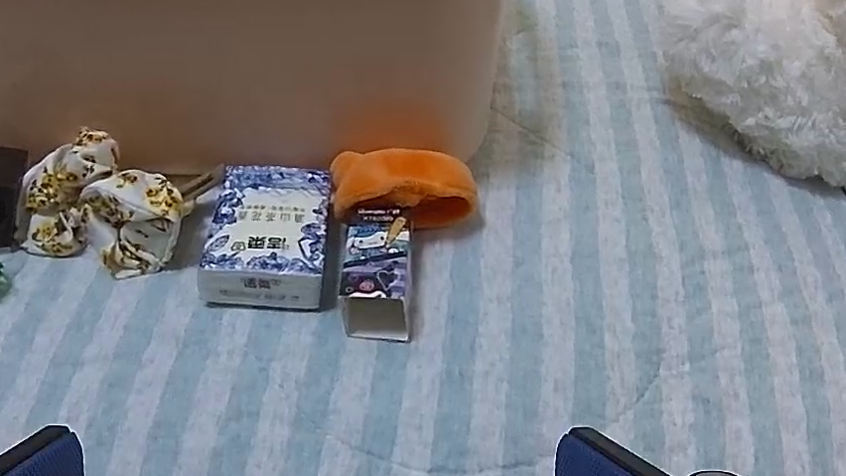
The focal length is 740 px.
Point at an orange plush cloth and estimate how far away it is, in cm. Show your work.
Pixel: (430, 186)
Opposite edges: (334, 182), (476, 193)
Apparent size = sqrt((476 - 334)^2 + (193 - 182)^2) = 142 px
Physical size ≈ 5.9 cm
Distance from the camera = focal length * physical size / apparent size = 740 * 5.9 / 142 = 30.7 cm
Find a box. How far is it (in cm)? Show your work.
Pixel: (264, 252)
Opposite edges: (206, 232), (327, 240)
Apparent size = sqrt((327 - 206)^2 + (240 - 232)^2) = 121 px
Physical size ≈ 4.8 cm
Distance from the camera = focal length * physical size / apparent size = 740 * 4.8 / 121 = 29.4 cm
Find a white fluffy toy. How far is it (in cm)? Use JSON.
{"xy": [799, 29], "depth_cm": 29.8}
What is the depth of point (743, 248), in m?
0.300
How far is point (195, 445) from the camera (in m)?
0.255
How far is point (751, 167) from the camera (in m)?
0.341
